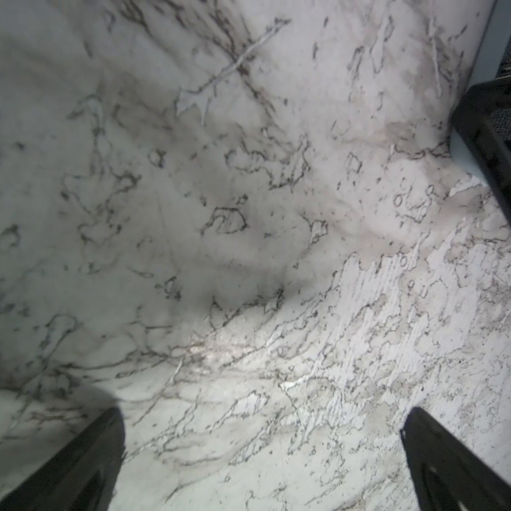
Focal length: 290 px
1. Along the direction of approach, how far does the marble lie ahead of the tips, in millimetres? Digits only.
24
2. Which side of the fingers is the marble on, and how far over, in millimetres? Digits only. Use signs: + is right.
-28
